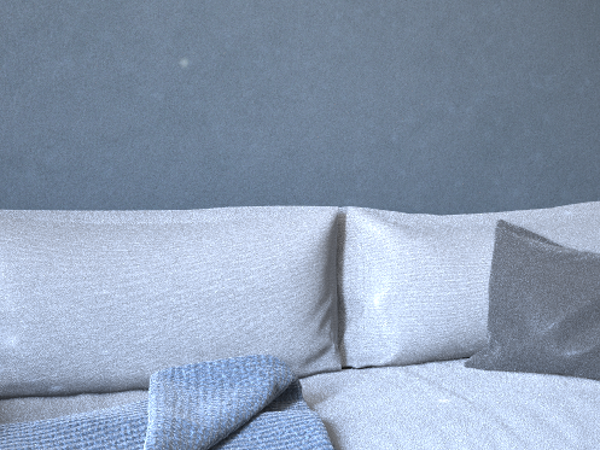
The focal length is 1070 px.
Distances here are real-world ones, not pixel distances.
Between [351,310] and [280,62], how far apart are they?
66cm

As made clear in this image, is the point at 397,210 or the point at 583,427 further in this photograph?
the point at 397,210

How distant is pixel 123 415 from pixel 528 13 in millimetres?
1695

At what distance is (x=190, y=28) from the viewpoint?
2618 mm

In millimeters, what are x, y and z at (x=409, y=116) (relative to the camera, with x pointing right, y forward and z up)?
(296, 2859, 292)

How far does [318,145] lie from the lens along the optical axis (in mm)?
2767

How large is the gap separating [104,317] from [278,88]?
815mm

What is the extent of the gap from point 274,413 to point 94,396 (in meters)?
0.46

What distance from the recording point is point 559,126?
120 inches

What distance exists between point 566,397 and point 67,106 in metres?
1.31

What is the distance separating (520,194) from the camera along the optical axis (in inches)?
118

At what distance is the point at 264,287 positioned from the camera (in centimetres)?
233

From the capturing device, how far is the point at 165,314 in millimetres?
2240

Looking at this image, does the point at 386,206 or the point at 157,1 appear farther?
the point at 386,206

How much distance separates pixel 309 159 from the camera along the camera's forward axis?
9.06 ft

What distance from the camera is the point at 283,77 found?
272 cm

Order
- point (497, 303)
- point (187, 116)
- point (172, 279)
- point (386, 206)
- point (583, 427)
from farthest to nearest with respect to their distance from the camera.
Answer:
point (386, 206) → point (187, 116) → point (497, 303) → point (172, 279) → point (583, 427)

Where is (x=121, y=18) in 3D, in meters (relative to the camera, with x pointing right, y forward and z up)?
(-0.42, 2.56, 0.49)

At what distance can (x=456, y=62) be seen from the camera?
9.51 feet

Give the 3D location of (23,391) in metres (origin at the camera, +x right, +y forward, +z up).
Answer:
(-0.54, 2.18, -0.33)

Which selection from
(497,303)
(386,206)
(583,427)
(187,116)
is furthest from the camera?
(386,206)

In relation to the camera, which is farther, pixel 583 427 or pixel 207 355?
pixel 207 355

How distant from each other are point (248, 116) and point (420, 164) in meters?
0.51
